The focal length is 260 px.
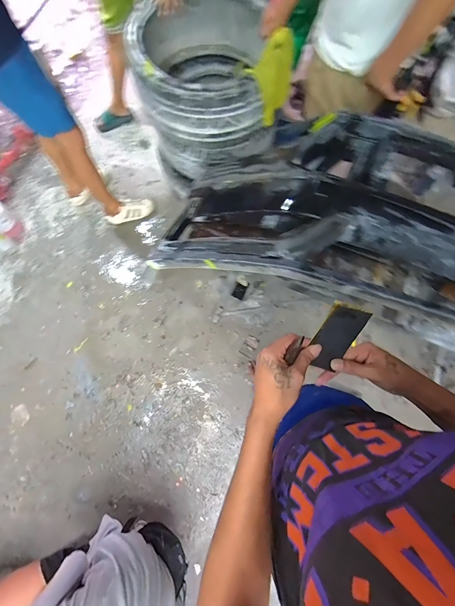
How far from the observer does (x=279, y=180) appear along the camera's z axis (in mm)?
653

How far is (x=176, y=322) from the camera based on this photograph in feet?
4.890

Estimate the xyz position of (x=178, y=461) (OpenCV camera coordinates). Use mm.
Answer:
(-242, 787, 1308)

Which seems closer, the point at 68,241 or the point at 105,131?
the point at 68,241

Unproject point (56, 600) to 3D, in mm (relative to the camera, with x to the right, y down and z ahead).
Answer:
(-462, 803, 714)

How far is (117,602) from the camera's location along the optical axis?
28.08 inches

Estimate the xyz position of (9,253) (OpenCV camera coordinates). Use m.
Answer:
(-1.291, -0.292, 1.563)

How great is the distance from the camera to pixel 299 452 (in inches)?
14.17

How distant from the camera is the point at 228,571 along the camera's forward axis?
0.960 feet

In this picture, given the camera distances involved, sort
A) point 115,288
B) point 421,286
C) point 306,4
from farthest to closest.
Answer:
point 306,4 → point 115,288 → point 421,286

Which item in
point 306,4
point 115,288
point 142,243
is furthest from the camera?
point 306,4

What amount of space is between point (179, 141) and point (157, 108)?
0.140 meters

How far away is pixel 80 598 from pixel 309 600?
86.7 centimetres

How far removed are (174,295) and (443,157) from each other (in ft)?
4.163

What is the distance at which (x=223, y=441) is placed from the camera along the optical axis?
1.334 metres

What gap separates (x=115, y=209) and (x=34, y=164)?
854mm

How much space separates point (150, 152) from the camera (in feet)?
6.038

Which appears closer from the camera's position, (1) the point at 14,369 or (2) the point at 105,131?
(1) the point at 14,369

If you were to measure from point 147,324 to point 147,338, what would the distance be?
80 mm

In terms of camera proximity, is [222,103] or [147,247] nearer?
[222,103]

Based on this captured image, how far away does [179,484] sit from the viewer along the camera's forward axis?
129.1cm

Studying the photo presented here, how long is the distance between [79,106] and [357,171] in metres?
2.014

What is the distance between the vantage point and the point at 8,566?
3.700 feet
